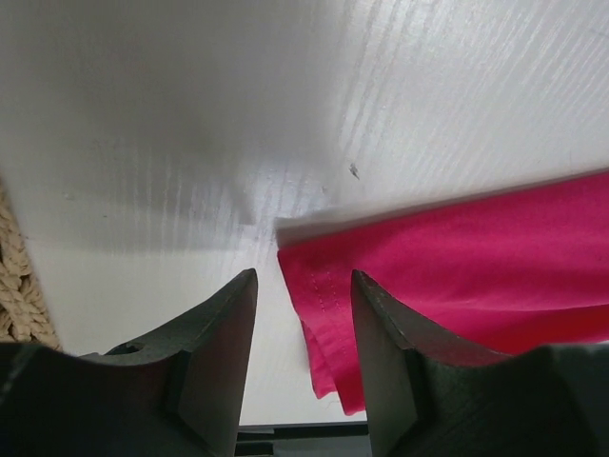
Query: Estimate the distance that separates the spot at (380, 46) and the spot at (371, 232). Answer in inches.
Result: Around 2.8 inches.
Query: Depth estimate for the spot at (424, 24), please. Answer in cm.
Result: Somewhere near 10.2 centimeters.
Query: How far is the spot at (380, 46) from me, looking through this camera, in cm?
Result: Its depth is about 10.5 centimeters.
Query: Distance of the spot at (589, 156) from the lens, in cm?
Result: About 14.4 centimeters from the camera.
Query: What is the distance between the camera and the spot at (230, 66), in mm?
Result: 104 millimeters from the camera.
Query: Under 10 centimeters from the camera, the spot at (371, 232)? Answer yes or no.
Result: no
